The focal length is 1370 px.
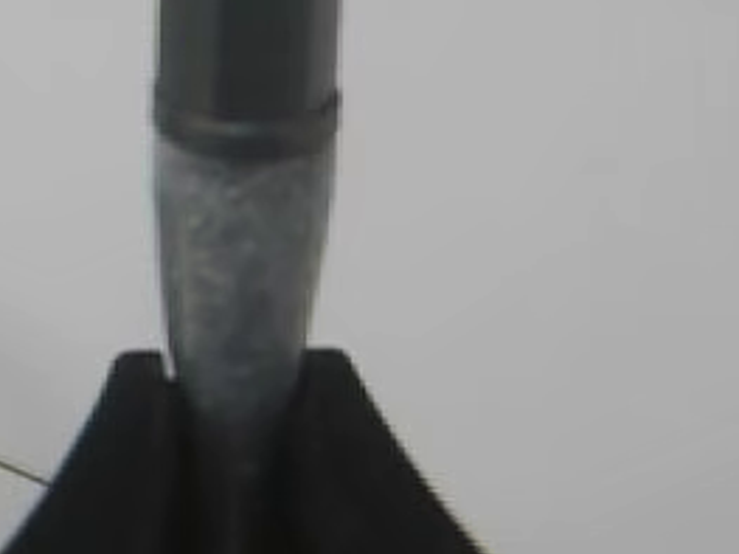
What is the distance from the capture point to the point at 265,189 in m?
0.101

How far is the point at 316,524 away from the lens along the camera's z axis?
0.300ft

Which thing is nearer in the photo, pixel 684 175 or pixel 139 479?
pixel 139 479

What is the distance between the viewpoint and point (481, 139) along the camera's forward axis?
47.7 centimetres

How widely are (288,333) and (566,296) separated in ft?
1.030

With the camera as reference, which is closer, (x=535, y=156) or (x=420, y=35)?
(x=535, y=156)

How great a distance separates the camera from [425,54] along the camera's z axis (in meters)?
0.518

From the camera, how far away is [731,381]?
0.390 m

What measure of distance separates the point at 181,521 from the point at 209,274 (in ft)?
0.059

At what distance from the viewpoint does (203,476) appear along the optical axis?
0.367ft

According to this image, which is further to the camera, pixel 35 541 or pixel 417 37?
pixel 417 37

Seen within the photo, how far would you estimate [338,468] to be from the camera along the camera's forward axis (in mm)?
98

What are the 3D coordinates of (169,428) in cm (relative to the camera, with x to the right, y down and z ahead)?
(-1.5, 1.1, 10.5)

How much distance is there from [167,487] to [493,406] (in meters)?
0.290

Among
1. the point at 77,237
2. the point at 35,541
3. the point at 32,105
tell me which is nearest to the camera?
the point at 35,541

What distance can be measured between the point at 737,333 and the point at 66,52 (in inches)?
10.50

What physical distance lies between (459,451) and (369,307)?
0.060 m

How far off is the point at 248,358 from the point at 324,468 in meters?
0.014

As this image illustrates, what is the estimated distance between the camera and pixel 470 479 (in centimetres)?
36.1

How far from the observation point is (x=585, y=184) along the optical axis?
0.458m

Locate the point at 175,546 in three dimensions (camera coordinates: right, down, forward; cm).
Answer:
(-1.3, 1.8, 9.5)

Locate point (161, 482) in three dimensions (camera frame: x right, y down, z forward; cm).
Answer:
(-1.4, 1.4, 9.6)

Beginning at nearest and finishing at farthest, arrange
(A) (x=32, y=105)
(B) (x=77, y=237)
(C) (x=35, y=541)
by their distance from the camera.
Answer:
1. (C) (x=35, y=541)
2. (B) (x=77, y=237)
3. (A) (x=32, y=105)
